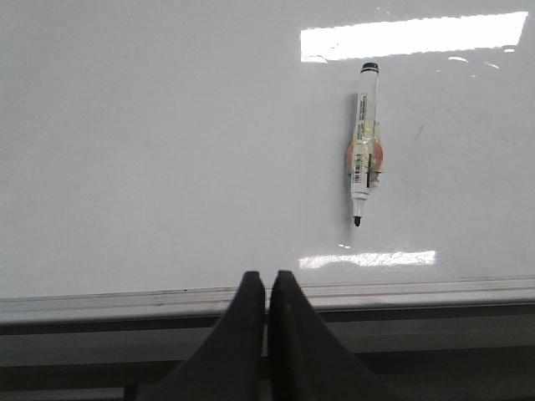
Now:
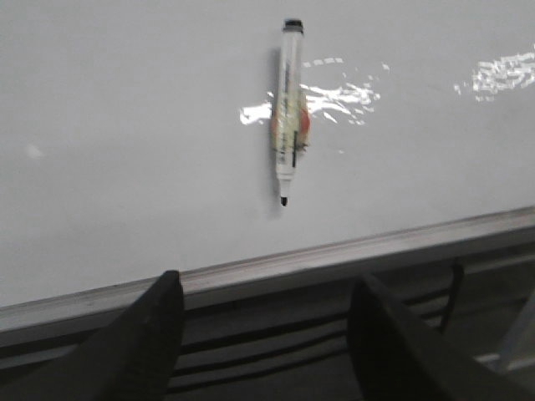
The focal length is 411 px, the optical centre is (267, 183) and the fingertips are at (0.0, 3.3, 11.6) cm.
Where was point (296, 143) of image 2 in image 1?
[370, 166]
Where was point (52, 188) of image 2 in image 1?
[146, 188]
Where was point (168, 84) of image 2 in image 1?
[258, 115]
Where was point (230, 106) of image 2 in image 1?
[309, 137]
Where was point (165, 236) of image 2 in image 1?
[239, 246]
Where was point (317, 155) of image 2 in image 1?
[389, 188]
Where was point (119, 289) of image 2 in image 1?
[187, 294]
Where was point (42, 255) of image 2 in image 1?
[125, 248]
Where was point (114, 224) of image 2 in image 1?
[194, 228]
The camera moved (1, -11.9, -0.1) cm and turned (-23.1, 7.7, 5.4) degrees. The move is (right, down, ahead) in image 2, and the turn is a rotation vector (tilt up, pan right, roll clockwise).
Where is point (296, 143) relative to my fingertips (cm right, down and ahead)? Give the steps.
Match in image 1: (370, 166)
Lens distortion: small
Without the rotation = (370, 166) rotated by (23.1, -7.7, -5.4) degrees = (310, -18)
Shift in y = -18 - 143 = -161 px
Pixels from centre = -18 - 183 = -201 px
Depth = (focal length · move down - pixels from centre · move ahead) / shift = (411 · (-11.9) - (-201) · (-0.1)) / (-161) = (-4890.9 - 20.1) / (-161) = -4911 / (-161) = 30.5 cm
Right of the camera = (x - centre x) · depth / focal length = (296 - 267) · 30.5 / 411 = 2.2 cm
Down from the camera = (y - centre y) · depth / focal length = (143 - 183) · 30.5 / 411 = -3.0 cm
From the fingertips = (right, down, depth) - fingertips = (2.2, -3.0, 30.5) - (0.0, 3.3, 11.6) = (2.2, -6.3, 18.9) cm
Is that point where the fingertips would close? no
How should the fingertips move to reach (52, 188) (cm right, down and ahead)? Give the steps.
Match in image 1: (146, 188)
Lens distortion: small
Without the rotation = (146, 188) rotated by (23.1, -7.7, -5.4) degrees = (63, 25)
Shift in y = 25 - 188 = -163 px
Pixels from centre = 25 - 183 = -158 px
Depth = (focal length · move down - pixels from centre · move ahead) / shift = (411 · (-11.9) - (-158) · (-0.1)) / (-163) = (-4890.9 - 15.8) / (-163) = -4906.7 / (-163) = 30.1 cm
Right of the camera ≈ -15.6 cm
Down from the camera ≈ 0.3 cm
From the fingertips = (right, down, depth) - fingertips = (-15.6, 0.3, 30.1) - (0.0, 3.3, 11.6) = (-15.6, -3.0, 18.5) cm
Is that point where the fingertips would close? no
